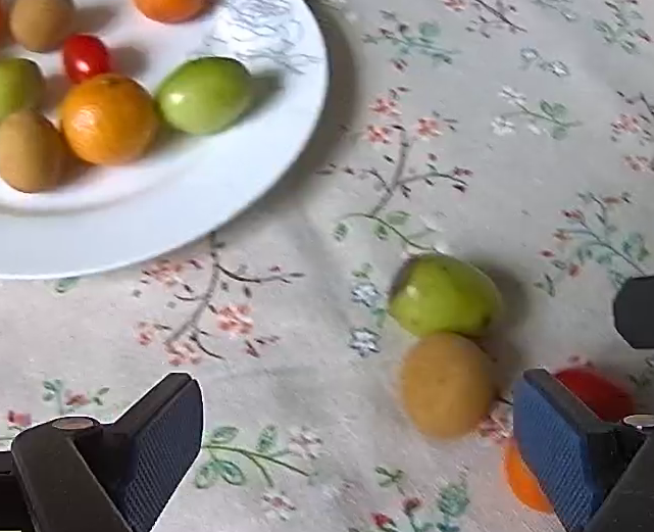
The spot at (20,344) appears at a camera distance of 23 centimeters.
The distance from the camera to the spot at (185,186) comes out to 26 centimeters.
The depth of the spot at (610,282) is 26 centimeters.
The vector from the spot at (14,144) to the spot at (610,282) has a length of 22 centimeters.
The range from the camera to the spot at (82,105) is 25 centimeters.
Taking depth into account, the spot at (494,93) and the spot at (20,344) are 22 centimeters apart.
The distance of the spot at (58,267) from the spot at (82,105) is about 6 centimeters.
